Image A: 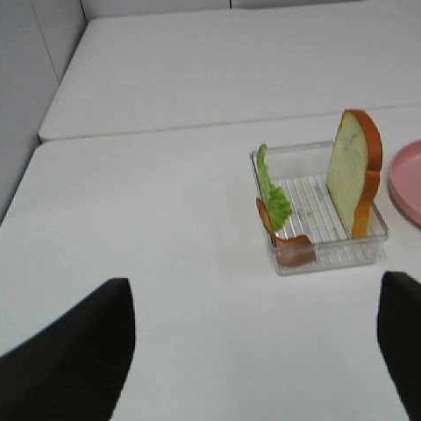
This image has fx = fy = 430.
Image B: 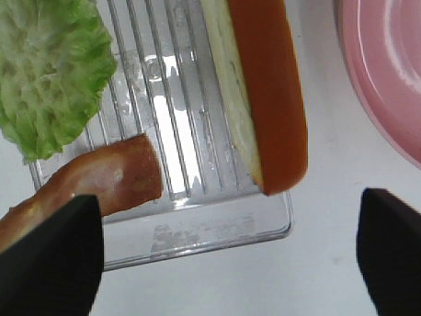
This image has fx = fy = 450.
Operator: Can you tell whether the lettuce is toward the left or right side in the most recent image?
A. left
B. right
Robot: A
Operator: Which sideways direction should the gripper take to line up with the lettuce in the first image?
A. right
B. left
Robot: A
